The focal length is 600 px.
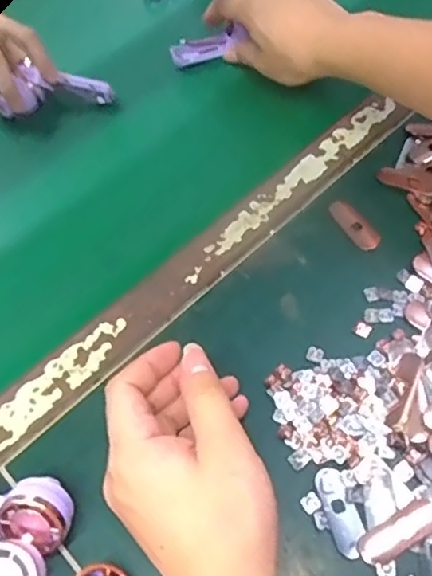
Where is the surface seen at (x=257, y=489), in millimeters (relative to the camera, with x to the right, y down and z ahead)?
(20, 100, 302)

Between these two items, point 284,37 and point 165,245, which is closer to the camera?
point 284,37

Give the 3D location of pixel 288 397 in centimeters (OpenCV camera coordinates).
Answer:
(4.7, 7.2, 39.4)

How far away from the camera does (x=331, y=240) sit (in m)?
0.462

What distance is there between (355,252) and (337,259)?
15 millimetres

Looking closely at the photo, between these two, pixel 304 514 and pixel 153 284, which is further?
pixel 153 284

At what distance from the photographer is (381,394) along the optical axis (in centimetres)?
39.1

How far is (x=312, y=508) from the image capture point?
363 millimetres

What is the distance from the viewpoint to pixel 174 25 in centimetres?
62.4

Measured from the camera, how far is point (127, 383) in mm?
341

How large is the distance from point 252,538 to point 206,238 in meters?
0.239

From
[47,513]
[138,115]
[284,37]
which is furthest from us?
[138,115]

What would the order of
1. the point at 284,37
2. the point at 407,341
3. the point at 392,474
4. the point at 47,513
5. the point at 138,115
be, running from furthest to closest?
the point at 138,115 → the point at 284,37 → the point at 407,341 → the point at 392,474 → the point at 47,513

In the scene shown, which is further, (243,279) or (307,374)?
(243,279)

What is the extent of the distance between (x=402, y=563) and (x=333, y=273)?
195 millimetres

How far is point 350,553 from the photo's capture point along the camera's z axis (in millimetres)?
351

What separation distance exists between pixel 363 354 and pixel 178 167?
0.971 ft

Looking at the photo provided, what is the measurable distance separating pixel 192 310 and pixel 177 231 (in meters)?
0.212

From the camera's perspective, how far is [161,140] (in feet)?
1.970

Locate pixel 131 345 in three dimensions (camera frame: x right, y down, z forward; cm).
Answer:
(-6.0, 4.1, 42.5)

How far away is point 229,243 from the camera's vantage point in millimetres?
462

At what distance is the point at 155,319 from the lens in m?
0.433

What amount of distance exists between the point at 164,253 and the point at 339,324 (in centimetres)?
25.8
